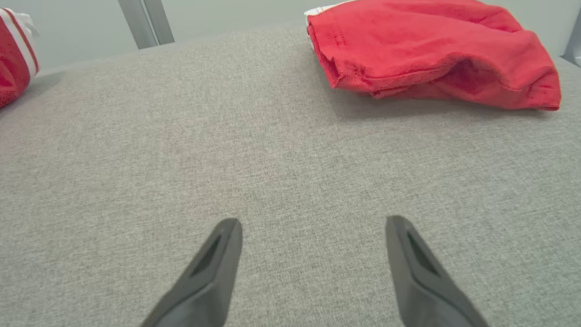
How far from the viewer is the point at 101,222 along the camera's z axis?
206 mm

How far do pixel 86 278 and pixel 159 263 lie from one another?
0.038 meters

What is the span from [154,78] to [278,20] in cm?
47.6

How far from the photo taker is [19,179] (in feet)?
0.796

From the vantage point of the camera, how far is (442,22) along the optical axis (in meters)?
0.257

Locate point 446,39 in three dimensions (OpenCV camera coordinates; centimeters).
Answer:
(9.9, -7.8, 23.4)

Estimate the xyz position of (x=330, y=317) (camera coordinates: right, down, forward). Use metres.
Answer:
(0.018, 0.069, 0.156)

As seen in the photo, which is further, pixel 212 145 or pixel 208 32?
pixel 208 32

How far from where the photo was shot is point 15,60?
1.099ft

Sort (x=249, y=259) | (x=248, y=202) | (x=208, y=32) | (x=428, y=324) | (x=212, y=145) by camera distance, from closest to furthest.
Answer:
(x=428, y=324), (x=249, y=259), (x=248, y=202), (x=212, y=145), (x=208, y=32)

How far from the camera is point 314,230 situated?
0.189 m

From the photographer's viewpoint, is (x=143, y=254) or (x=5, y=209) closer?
(x=143, y=254)

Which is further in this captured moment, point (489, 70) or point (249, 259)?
point (489, 70)

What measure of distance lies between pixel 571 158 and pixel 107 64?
42.1 centimetres

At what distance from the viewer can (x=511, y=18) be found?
0.910ft

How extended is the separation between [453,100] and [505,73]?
1.77 inches

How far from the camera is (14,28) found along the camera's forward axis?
0.336 m

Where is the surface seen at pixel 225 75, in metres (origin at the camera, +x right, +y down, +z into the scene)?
(-0.057, -0.077, 0.329)

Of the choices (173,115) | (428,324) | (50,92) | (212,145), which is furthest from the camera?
(50,92)

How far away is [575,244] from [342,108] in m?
0.162

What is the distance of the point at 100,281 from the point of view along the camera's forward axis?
7.02 inches

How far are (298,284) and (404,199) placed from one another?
0.251 ft

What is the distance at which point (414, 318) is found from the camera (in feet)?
0.261
